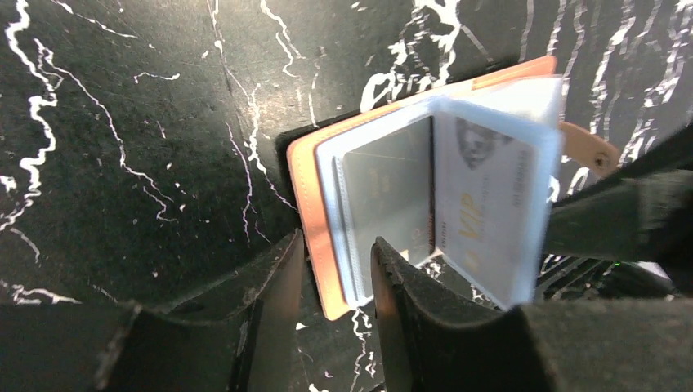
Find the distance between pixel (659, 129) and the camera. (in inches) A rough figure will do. I'd estimate 13 in.
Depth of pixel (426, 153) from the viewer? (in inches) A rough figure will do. Its depth is about 7 in.
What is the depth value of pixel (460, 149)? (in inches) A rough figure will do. I'd estimate 6 in.
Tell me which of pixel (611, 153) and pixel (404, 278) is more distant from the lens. Pixel (611, 153) is further.
